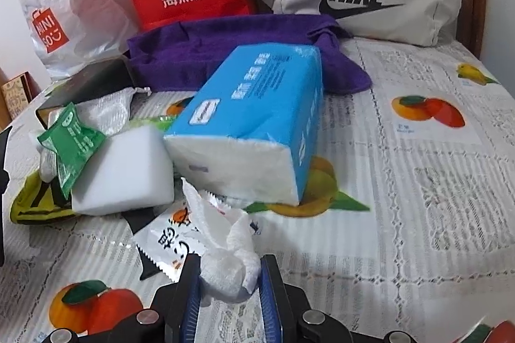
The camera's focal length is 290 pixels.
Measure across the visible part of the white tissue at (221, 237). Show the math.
Real span ≈ 2.6 cm
Edge pixels: (201, 242), (251, 231)
Span in pixels = sqrt((251 - 201)^2 + (242 - 231)^2) = 51 px
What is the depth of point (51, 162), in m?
0.229
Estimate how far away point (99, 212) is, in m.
0.198
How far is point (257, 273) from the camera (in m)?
0.113
